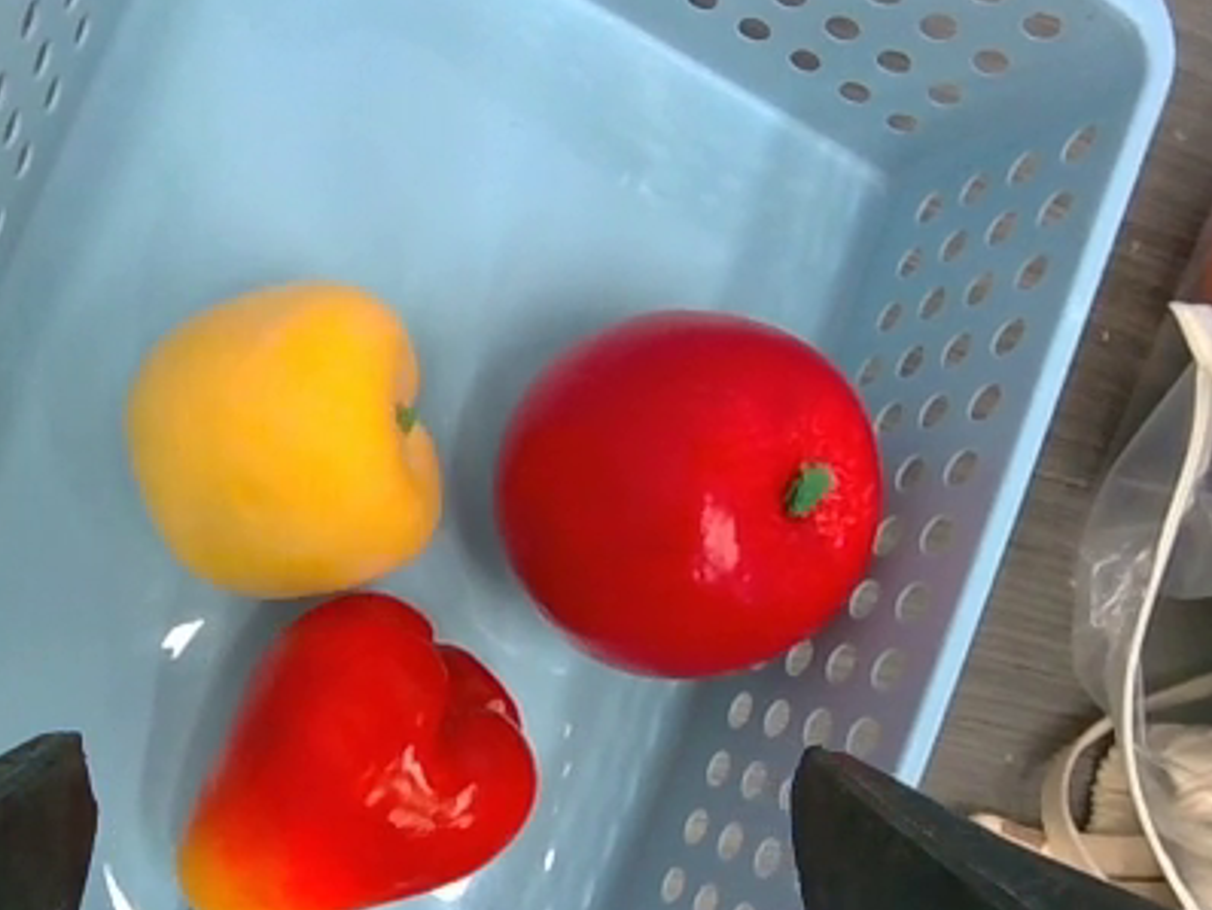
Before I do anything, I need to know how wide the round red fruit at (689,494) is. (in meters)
0.078 meters
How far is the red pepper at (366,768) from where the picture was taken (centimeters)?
22.4 centimeters
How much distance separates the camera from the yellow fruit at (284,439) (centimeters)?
22.1 centimeters
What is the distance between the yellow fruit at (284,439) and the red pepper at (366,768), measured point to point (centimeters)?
6.3 centimeters
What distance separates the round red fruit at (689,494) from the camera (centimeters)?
22.5 centimeters
